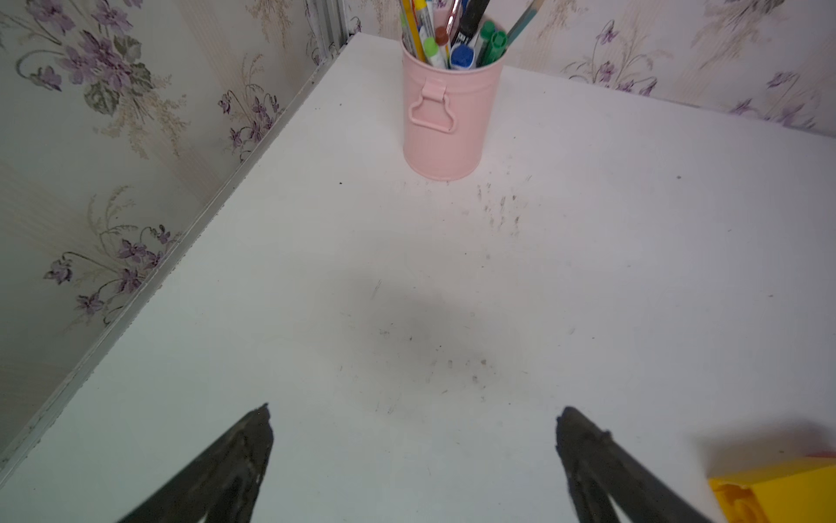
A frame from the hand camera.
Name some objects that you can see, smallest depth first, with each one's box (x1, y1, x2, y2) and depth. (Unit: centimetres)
- orange marker: [435, 27, 450, 66], 21.9 cm
- green marker: [479, 31, 508, 66], 22.2 cm
- blue marker: [450, 44, 474, 70], 22.4 cm
- green marker: [423, 37, 447, 69], 22.4 cm
- green marker: [473, 20, 496, 64], 22.5 cm
- pink metal bucket: [402, 44, 504, 181], 25.5 cm

